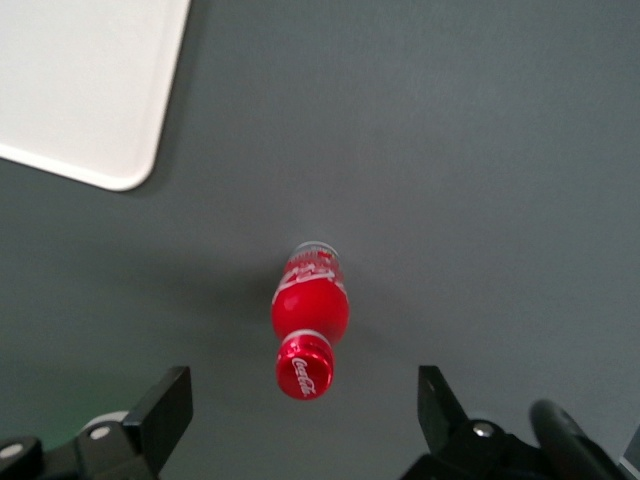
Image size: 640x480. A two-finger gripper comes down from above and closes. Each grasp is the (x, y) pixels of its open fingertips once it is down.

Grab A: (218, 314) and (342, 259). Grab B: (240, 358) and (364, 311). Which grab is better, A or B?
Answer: B

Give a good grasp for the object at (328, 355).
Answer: [[260, 343], [350, 346]]

